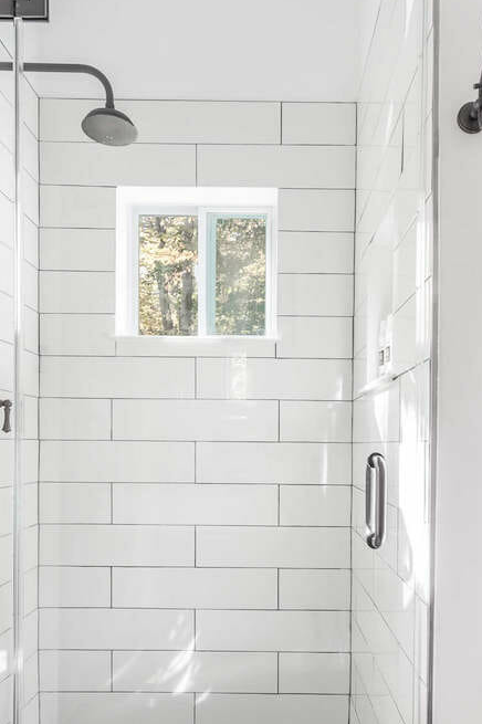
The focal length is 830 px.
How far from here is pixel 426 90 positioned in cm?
152

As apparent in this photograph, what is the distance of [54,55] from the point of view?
5.33 ft

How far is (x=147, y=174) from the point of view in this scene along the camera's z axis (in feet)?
5.26

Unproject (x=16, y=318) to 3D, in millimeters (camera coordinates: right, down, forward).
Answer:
(-430, -81, 1612)

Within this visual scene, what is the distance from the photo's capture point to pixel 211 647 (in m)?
1.61

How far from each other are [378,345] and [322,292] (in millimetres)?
158

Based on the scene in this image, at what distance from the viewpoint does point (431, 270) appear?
146 centimetres

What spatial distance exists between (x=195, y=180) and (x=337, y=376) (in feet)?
1.54

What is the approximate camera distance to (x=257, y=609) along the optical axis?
162 cm

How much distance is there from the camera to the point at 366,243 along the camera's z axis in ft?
5.34

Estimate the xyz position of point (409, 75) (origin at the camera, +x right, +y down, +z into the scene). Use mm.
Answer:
(325, -546, 1586)

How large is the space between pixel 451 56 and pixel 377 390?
63cm

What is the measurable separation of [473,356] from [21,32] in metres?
1.06

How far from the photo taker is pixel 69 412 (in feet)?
5.30

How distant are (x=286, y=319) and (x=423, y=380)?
299 mm

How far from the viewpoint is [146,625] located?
160 centimetres

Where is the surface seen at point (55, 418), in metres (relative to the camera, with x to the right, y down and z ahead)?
(-0.36, 0.11, 1.61)

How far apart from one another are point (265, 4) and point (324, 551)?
1.08 meters
